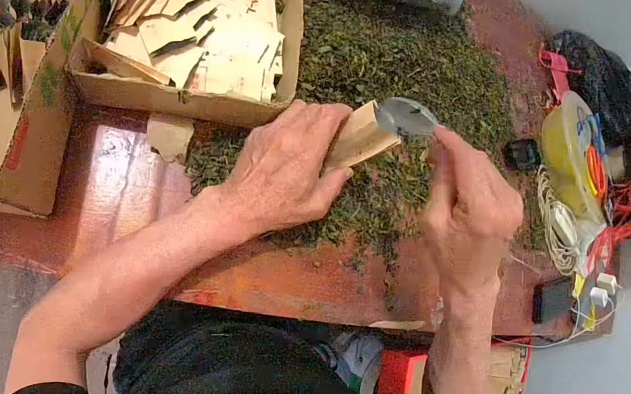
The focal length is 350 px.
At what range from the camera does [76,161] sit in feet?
0.970

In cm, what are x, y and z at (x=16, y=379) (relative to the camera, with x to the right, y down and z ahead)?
(-23.8, 14.6, 17.1)

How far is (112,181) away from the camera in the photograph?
30.7cm

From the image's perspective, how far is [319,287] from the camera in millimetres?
375

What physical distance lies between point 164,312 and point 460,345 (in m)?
0.358

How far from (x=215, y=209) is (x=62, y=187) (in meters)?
0.172

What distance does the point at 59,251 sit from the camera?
0.270 m

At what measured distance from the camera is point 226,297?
1.097 feet

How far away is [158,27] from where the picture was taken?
30.2 cm

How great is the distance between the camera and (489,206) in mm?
220

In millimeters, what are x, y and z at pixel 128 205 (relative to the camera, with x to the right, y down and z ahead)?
(-186, 5, 311)

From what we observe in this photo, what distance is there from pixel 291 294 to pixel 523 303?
1.457ft

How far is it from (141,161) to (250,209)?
0.136m

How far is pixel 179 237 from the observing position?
272 millimetres

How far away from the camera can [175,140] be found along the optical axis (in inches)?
12.83

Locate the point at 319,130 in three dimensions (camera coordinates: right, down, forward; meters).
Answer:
(0.005, -0.057, 0.296)

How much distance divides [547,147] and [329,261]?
23.40 inches
